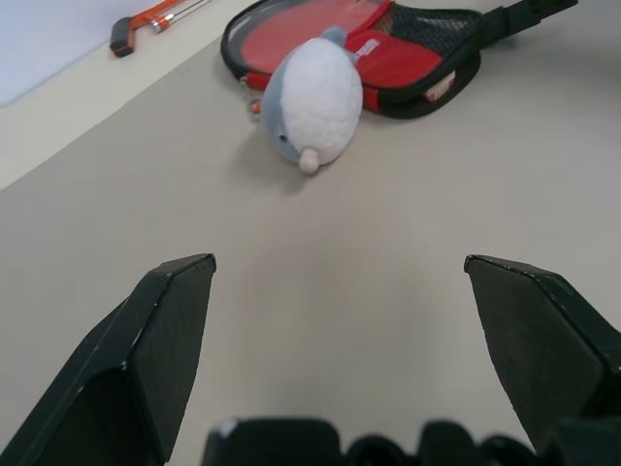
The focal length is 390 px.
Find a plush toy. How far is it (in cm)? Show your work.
Pixel: (312, 102)
Edges: (279, 64), (355, 131)
Apparent span = √((355 - 279)² + (131 - 64)²) = 101 px
Real span ≈ 6.7 cm
Distance = focal length · real span / apparent span = 390 · 6.7 / 101 = 25.9 cm
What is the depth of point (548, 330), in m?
0.069
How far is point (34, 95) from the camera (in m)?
0.482
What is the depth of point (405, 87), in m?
0.274
